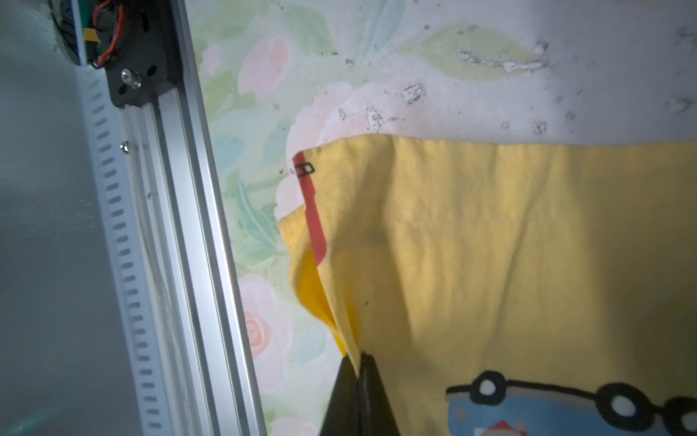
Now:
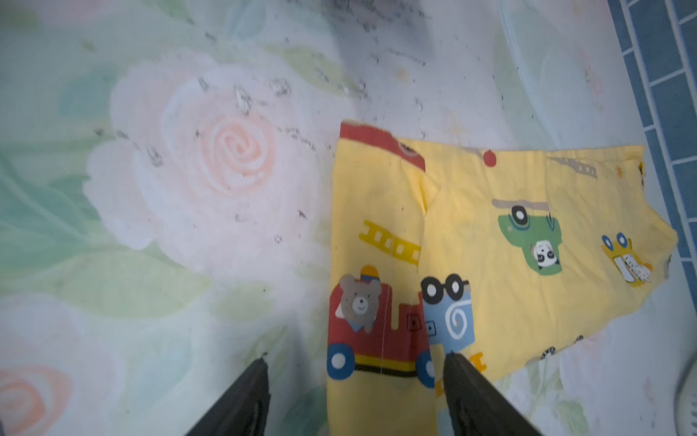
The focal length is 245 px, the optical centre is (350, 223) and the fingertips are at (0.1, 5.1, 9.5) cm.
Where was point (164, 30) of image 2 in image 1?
[316, 71]
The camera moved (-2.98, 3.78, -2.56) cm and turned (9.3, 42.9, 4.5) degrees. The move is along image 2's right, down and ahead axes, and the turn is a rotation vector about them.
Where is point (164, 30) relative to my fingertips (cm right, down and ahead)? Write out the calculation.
Match in image 1: (316, 71)
Lens distortion: small
With the camera's turn undone = (316, 71) rotated by (-9.3, -42.9, -4.5) degrees = (52, 71)
Shift in x = 52 - 164 = -112 px
Pixels from centre = 52 - 350 = -298 px
Depth = (focal length × move right - pixels from centre × move ahead) / shift = (245 × (-2.98) - (-298) × (-2.56)) / (-112) = (-730.1 - 762.88) / (-112) = -1492.98 / (-112) = 13.3 cm
Right of the camera ≈ -10.1 cm
Down from the camera ≈ -9.8 cm
Offset = (right, down, depth) - fingertips = (-10.1, -9.8, 13.3) - (0.1, 5.1, 9.5) = (-10.2, -14.9, 3.8) cm
Between the fingers? no
